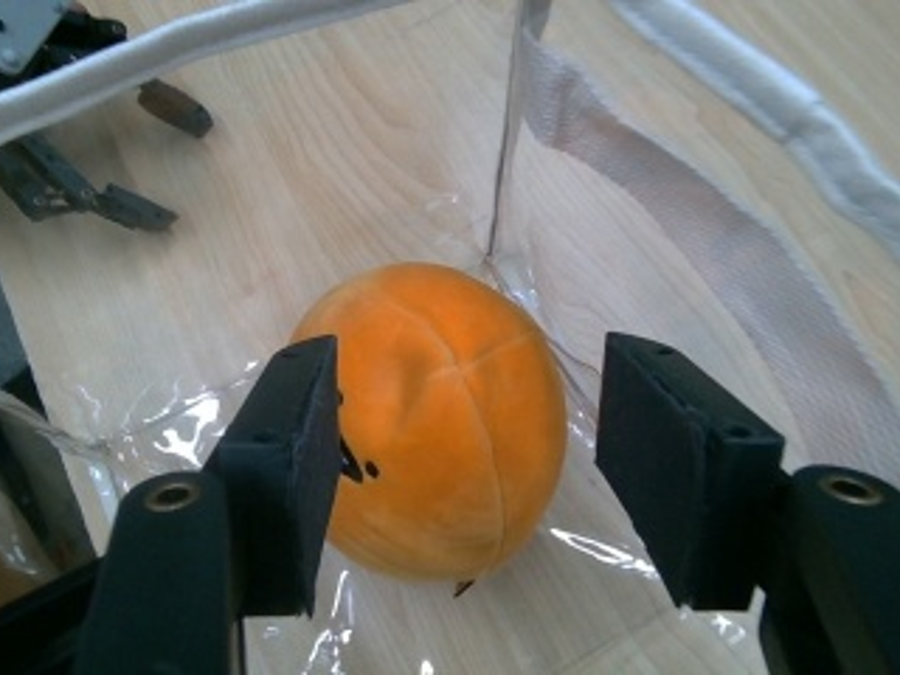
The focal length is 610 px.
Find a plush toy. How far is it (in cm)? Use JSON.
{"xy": [454, 414], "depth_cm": 18.9}
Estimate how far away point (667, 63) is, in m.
0.378
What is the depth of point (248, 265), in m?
0.350
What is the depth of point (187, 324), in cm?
34.1
